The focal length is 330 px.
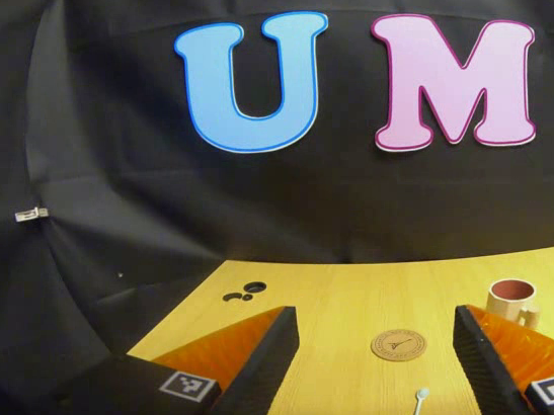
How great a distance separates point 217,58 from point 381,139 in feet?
1.282

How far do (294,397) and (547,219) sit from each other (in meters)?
0.718

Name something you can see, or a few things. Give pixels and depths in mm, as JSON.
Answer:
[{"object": "round cork coaster", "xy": [398, 344], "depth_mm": 444}]

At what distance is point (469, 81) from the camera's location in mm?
515

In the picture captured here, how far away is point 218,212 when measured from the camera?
76.0 centimetres

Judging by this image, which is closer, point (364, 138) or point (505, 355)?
point (505, 355)

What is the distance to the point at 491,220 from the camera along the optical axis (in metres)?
0.632

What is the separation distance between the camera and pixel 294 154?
0.665m

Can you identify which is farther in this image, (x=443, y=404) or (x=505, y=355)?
(x=443, y=404)

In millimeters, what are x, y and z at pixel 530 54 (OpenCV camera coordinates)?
(507, -364, 450)

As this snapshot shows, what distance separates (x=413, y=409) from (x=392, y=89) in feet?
2.019

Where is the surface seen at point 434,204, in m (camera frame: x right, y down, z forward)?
(0.342, -0.001, 0.648)

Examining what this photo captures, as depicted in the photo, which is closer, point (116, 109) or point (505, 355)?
point (505, 355)

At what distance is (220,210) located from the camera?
2.486 feet

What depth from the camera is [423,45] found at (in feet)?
1.658

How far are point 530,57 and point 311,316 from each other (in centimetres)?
75.1

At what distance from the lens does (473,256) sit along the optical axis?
680 millimetres

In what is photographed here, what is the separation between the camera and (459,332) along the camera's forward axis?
4.94 inches
